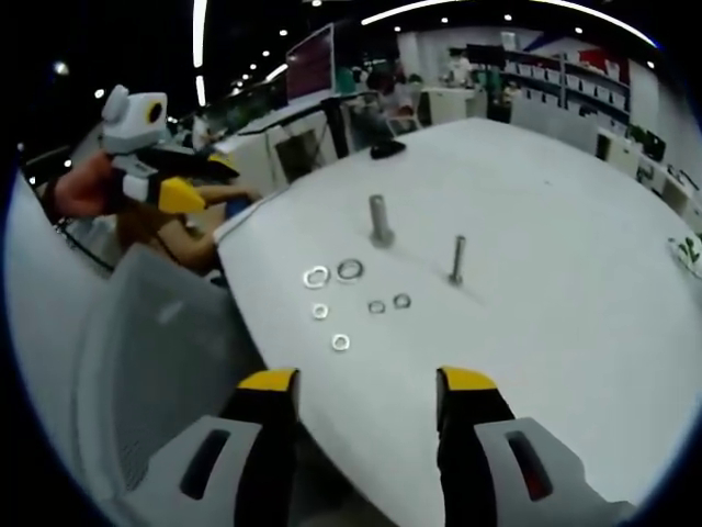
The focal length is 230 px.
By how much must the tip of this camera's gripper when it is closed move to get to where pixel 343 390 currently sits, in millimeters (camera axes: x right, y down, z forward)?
(-17, 47, 60)

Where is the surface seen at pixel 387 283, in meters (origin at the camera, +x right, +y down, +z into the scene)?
(0.033, 0.018, 0.262)

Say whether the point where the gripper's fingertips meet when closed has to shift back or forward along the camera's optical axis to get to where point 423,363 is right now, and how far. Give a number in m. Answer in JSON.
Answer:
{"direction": "forward", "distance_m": 0.063}

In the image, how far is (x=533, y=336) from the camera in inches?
6.88

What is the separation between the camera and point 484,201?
34.2 centimetres

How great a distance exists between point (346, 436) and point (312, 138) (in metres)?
2.26

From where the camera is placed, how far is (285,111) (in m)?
0.56

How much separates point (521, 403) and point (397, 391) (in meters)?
0.11

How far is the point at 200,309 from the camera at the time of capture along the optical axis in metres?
0.23

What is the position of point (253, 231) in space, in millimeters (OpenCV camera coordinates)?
(-201, -71, 413)

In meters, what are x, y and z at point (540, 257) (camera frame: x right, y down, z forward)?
(0.239, -0.014, 0.238)

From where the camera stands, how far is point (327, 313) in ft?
0.82

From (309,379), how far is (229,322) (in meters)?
0.14

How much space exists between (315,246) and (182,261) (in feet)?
1.39

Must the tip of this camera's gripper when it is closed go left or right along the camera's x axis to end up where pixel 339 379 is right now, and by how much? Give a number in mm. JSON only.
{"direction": "left", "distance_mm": 21}

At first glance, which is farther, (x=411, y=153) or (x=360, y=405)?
(x=411, y=153)

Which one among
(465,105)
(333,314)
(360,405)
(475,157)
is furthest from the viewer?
(465,105)

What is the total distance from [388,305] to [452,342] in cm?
7.7

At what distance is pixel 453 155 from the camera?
50.2 centimetres

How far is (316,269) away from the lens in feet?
0.99

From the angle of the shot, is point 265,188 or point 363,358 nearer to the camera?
point 363,358

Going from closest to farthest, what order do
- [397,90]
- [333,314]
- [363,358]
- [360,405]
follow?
[360,405] → [363,358] → [333,314] → [397,90]

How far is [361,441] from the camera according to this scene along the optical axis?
15.0 cm

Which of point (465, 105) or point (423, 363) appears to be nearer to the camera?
point (423, 363)

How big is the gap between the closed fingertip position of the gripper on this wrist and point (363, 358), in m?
0.08

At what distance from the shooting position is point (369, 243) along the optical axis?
1.047 feet

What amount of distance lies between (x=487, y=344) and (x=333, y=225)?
0.28 metres
